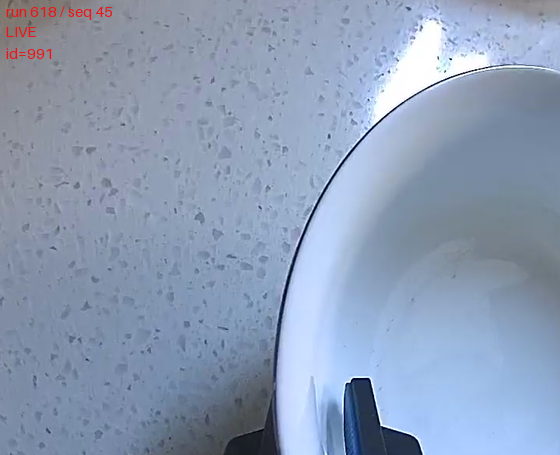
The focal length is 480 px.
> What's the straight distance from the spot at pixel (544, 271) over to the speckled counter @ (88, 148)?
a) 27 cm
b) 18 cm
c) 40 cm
b
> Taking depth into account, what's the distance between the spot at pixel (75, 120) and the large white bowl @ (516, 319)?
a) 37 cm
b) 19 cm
b
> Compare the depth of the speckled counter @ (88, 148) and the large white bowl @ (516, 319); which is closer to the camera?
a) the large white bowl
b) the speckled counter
a
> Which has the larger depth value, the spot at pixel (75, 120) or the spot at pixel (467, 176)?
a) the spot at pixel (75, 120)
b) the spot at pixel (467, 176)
a
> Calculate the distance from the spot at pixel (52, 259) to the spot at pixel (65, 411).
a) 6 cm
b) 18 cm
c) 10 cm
a
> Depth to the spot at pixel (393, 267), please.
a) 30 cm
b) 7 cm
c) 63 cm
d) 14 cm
d
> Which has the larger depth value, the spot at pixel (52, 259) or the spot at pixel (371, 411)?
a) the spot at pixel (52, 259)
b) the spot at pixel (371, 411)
a
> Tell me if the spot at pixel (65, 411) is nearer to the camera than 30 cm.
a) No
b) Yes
b
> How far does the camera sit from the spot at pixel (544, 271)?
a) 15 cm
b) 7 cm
a
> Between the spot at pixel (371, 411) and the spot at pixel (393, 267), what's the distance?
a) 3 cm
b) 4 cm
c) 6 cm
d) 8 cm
c
